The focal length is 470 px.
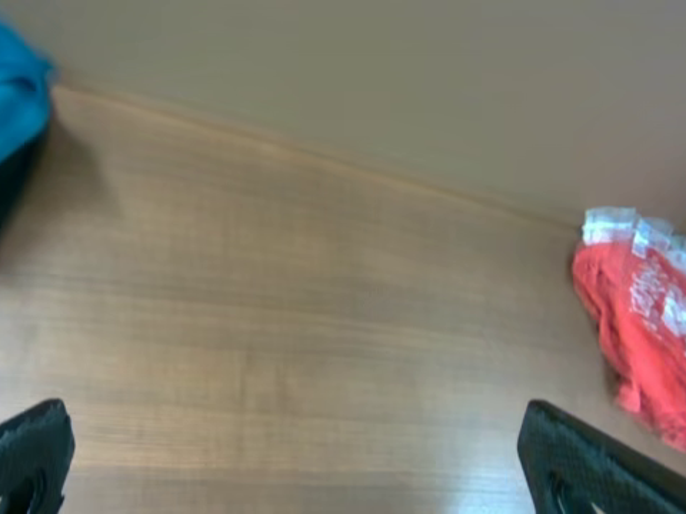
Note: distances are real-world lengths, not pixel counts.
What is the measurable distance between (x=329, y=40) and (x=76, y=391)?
39.3cm

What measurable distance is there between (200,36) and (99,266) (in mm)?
247

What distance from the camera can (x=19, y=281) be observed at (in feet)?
1.107

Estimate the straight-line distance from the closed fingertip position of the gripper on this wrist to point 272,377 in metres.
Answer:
0.308

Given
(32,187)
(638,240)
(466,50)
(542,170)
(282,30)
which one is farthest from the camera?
(638,240)

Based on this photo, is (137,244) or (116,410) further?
(137,244)

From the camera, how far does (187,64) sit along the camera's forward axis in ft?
1.543

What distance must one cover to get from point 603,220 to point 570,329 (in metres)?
0.251

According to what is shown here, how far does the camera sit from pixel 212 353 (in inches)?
14.89

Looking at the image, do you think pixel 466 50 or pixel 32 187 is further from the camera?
pixel 466 50

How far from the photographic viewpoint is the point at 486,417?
47.1 centimetres

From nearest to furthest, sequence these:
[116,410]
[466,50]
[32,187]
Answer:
[116,410]
[32,187]
[466,50]

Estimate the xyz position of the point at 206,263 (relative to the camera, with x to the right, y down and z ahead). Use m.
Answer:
(-0.128, 0.006, 0.424)

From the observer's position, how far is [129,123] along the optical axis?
1.568 ft

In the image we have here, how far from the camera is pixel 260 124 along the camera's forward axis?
0.545m

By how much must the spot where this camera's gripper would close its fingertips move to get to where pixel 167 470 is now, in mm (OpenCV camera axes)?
(-114, 117, 220)

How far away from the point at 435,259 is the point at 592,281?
25.7 centimetres

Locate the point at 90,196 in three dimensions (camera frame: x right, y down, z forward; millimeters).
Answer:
(-234, -56, 408)

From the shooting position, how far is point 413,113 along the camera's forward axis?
1.827 ft

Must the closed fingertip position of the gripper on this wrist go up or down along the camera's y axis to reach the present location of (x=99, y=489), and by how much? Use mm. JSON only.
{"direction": "down", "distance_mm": 120}

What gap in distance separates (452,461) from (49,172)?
45.3cm

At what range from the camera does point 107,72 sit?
46.5 cm

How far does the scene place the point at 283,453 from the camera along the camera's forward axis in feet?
1.177

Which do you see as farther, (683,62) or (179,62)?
(683,62)

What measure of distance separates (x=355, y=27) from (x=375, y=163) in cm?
19.0

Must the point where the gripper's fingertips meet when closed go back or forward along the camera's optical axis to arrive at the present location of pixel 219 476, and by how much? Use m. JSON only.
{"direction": "forward", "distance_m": 0.233}

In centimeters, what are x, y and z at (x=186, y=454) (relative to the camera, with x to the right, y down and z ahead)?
(-11.4, 14.4, 32.6)
